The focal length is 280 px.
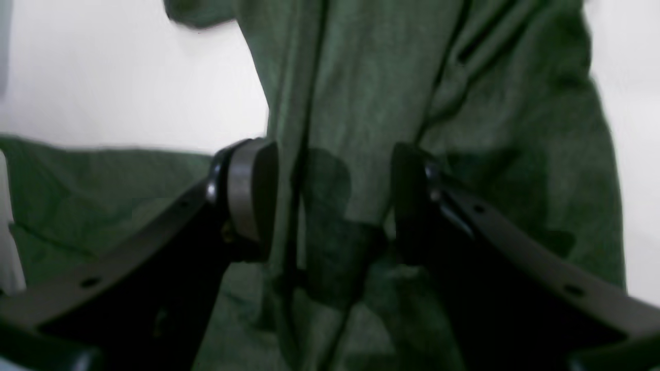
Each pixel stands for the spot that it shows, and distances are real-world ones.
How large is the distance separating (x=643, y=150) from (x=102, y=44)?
33.5cm

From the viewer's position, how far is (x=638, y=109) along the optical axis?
102mm

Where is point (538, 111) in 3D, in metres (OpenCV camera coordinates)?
(0.076, -0.027, 0.102)

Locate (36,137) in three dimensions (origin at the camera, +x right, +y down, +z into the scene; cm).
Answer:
(-30.9, -5.1, 29.3)

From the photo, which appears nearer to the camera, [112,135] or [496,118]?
[496,118]

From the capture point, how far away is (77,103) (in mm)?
251

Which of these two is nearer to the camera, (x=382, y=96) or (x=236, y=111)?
(x=382, y=96)

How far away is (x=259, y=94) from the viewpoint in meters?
0.17

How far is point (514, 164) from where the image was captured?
0.355 feet

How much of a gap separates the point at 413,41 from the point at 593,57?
0.222ft

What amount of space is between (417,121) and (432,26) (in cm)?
3.5

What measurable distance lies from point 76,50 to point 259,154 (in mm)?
266

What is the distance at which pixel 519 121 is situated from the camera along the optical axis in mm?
104

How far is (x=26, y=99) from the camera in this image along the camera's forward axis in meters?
0.29

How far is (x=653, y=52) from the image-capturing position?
3.84 inches

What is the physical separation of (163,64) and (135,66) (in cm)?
3.1

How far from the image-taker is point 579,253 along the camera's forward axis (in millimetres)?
105

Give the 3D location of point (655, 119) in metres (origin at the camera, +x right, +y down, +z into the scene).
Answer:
(0.119, -0.024, 0.101)

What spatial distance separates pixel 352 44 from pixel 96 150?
253mm

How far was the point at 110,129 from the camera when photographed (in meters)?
0.24

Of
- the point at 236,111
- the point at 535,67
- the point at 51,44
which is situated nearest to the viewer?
the point at 535,67

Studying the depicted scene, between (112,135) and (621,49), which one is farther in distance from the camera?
(112,135)

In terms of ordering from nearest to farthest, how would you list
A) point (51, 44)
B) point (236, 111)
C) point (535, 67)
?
point (535, 67) < point (236, 111) < point (51, 44)
